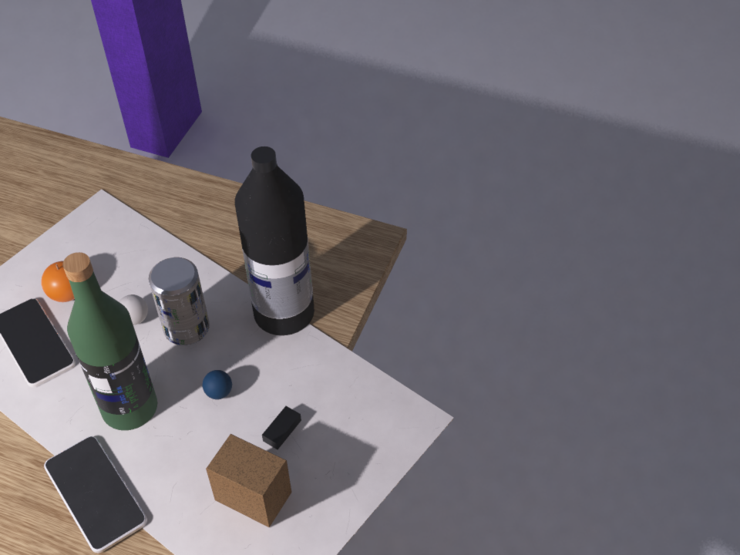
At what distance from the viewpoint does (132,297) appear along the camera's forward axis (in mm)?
1446

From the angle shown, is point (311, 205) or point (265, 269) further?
point (311, 205)

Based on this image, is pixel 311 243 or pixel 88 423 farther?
pixel 311 243

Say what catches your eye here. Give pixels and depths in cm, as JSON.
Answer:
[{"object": "block", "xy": [281, 427], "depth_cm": 133.8}, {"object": "box", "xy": [249, 479], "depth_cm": 121.6}]

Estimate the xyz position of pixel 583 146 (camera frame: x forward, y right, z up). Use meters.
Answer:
(2.771, 0.579, 0.353)

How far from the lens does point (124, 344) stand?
1.24m

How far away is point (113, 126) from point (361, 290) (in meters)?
1.58

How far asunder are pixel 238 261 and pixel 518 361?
97.6cm

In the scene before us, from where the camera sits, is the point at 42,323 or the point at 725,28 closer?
the point at 42,323

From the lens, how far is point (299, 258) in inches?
53.00

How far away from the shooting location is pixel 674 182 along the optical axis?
2.68 m

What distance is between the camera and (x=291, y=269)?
1.35m

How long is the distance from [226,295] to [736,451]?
1.25 m

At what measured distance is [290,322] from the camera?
4.697 feet

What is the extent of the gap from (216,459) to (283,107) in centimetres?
179.9

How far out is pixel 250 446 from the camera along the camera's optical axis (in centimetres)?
124.5

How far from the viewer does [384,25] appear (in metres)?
3.12

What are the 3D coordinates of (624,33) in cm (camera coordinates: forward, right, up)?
(307.7, 76.5, 73.3)
